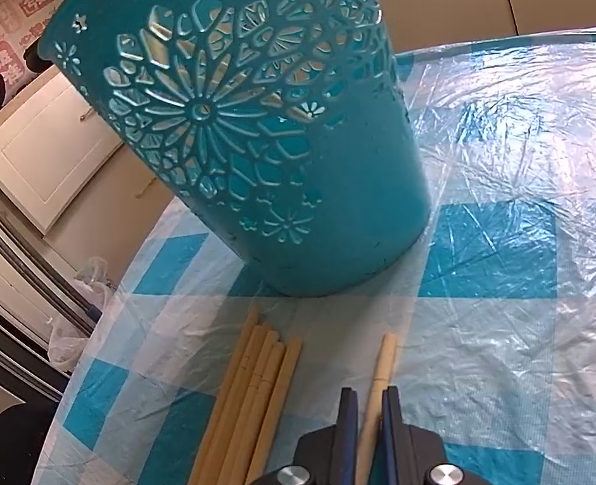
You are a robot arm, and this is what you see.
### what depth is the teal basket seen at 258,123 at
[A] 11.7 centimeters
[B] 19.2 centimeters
A

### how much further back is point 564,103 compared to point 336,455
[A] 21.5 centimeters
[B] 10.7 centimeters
B

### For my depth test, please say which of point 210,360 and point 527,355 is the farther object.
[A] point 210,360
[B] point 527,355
A

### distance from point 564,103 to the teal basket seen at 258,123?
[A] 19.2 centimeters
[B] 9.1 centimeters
A

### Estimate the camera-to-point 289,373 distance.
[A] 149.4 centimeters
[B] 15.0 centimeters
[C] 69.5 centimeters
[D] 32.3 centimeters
B

